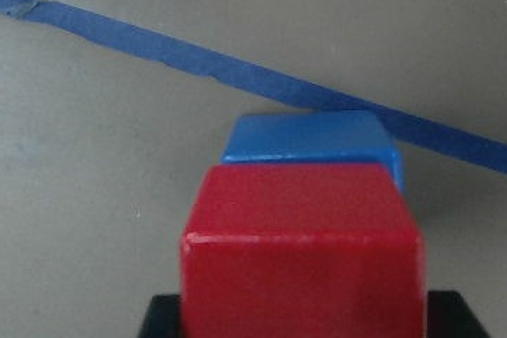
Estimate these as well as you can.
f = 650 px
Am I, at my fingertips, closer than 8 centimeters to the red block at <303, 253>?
Yes.
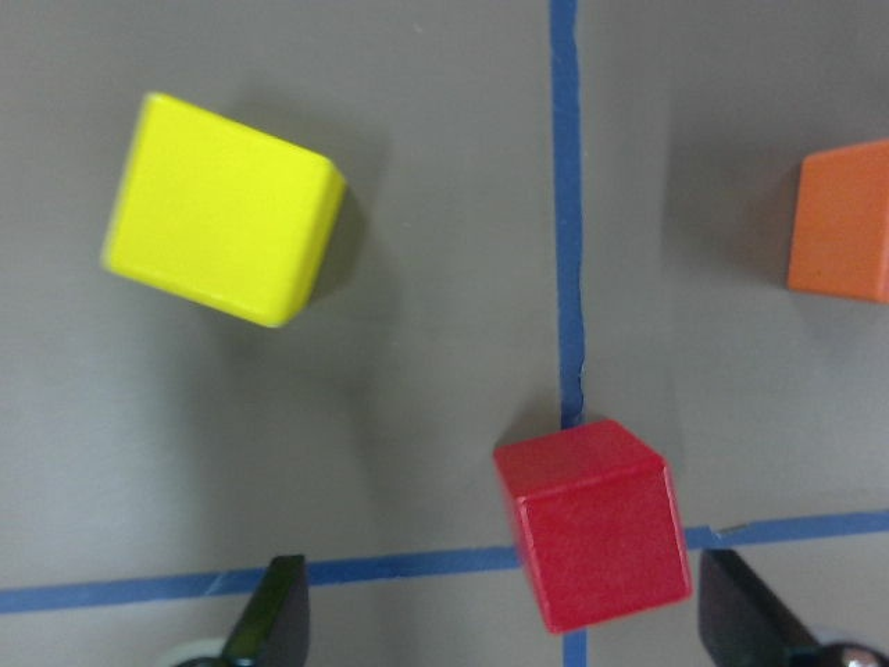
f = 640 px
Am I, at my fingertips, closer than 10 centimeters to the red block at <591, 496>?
Yes.
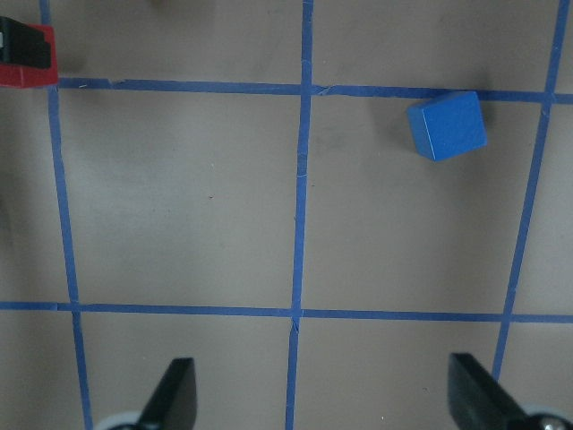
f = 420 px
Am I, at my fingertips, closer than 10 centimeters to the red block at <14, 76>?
No.
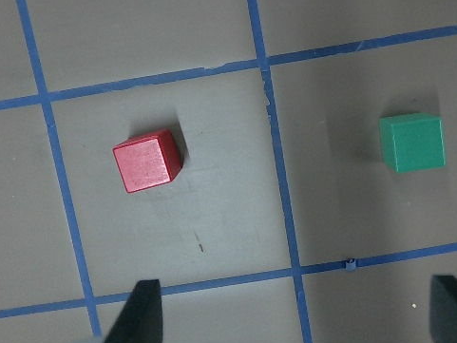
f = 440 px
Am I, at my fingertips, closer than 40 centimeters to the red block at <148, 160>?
Yes.
